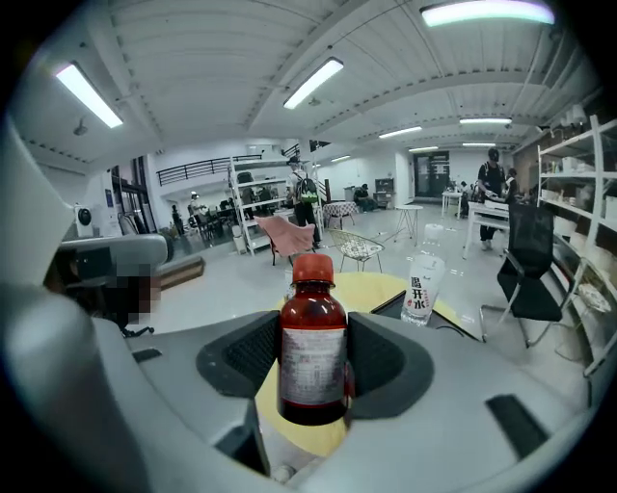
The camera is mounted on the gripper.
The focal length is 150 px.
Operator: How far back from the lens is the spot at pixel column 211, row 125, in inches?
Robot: 89.6 inches
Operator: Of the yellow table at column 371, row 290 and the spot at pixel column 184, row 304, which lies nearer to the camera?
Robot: the yellow table at column 371, row 290
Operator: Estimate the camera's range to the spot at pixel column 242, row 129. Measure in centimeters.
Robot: 269.1 centimeters
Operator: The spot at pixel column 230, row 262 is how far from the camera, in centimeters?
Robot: 277.9 centimeters
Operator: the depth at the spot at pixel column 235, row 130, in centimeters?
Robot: 262.4 centimeters
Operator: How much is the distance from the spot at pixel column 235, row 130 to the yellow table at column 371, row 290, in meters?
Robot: 4.000 meters
